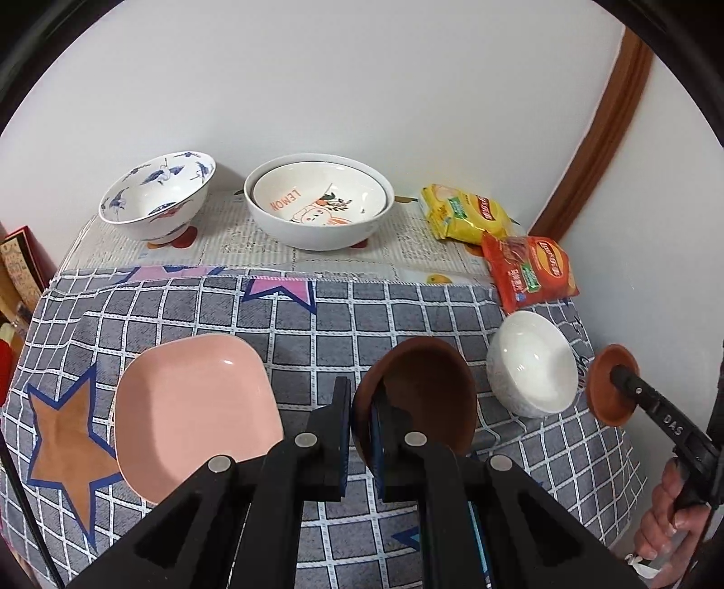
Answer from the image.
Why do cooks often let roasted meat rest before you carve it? Resting helps the meat hold on to its juices when it is cut.
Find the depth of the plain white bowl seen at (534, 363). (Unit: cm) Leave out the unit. 28.4
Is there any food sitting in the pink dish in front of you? No, the pink dish is empty.
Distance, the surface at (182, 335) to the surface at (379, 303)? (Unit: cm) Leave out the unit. 22.1
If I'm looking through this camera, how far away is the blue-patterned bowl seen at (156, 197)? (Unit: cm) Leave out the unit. 32.7
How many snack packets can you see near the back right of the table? Two packets
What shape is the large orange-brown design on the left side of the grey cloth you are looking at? Star
